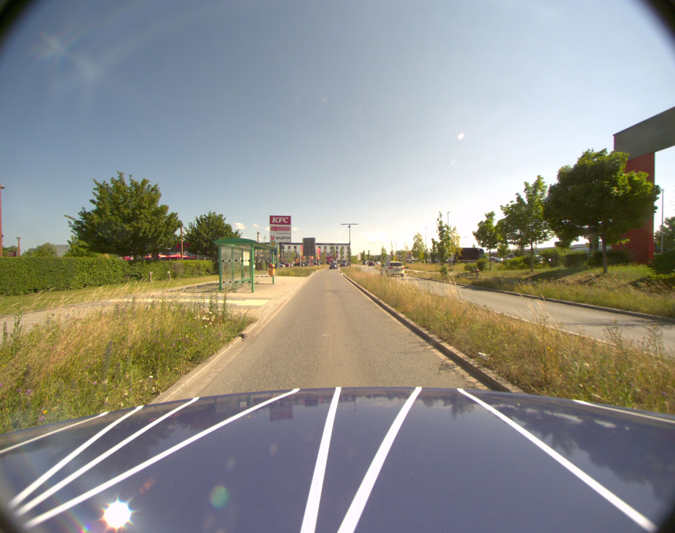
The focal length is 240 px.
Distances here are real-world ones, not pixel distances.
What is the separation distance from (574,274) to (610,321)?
13.6 meters

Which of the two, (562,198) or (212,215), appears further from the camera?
(212,215)

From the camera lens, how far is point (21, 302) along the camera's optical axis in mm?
8091

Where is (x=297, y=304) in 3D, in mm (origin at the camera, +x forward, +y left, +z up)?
(10167, 1781, -1500)

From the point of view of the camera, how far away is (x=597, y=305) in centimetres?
840

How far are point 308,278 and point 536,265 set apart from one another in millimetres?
23329

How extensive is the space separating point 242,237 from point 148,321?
24.1 meters

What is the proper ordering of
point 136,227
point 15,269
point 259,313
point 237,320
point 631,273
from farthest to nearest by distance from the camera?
point 631,273 → point 136,227 → point 15,269 → point 259,313 → point 237,320

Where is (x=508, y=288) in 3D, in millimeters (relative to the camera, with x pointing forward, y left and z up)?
(12593, -9000, -1035)

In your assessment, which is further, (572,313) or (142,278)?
(142,278)

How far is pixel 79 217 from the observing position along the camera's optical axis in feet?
44.1

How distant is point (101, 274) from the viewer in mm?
11902

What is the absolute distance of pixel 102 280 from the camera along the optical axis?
39.4ft

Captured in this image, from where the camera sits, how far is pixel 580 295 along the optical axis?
9927 mm

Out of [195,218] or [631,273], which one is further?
[195,218]

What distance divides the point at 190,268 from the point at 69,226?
24.1 ft

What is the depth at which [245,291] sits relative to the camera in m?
12.5

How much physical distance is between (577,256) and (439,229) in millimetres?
12619

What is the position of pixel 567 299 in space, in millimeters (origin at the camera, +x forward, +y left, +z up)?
(9439, -9111, -1224)

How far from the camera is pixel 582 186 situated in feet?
45.9

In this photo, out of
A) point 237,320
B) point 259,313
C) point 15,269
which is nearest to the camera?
point 237,320

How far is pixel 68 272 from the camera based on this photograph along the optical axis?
10383 millimetres

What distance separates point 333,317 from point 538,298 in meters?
9.69
